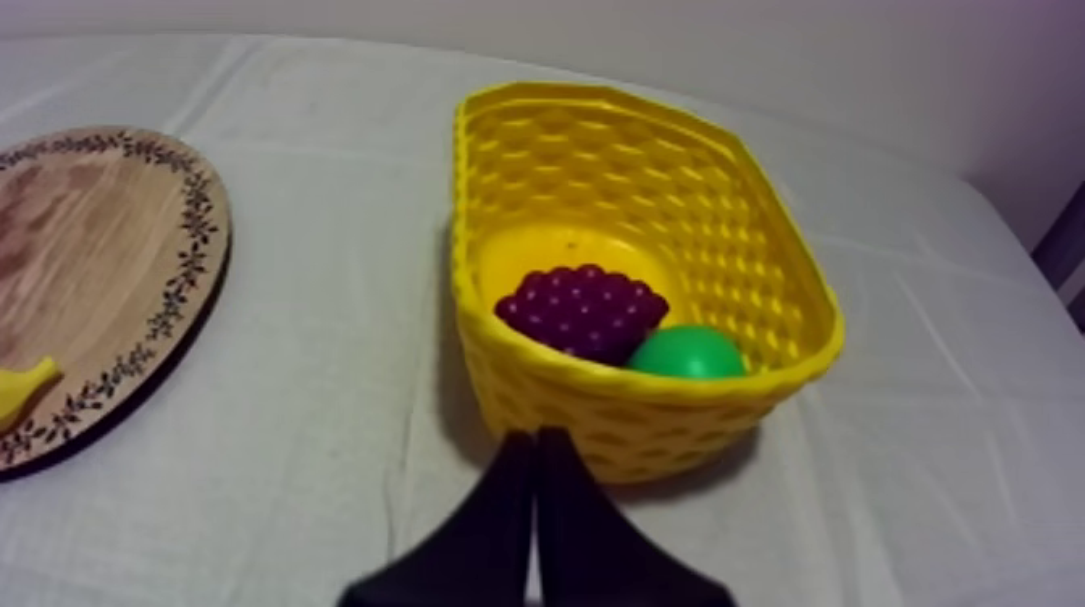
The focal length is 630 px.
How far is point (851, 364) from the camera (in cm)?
39.7
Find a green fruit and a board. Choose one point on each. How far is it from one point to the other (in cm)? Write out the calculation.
Green fruit: at (690, 354), depth: about 28.6 cm
Board: at (99, 275), depth: about 30.1 cm
Gap in the image plane: about 33.7 cm
Depth gap = 30.1 - 28.6 = 1.5 cm
Total distance = sqrt(gap in the image plane^2 + depth gap^2) = sqrt(33.7^2 + 1.5^2) = 33.7 cm
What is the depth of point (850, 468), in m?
0.335
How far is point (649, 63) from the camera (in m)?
0.595
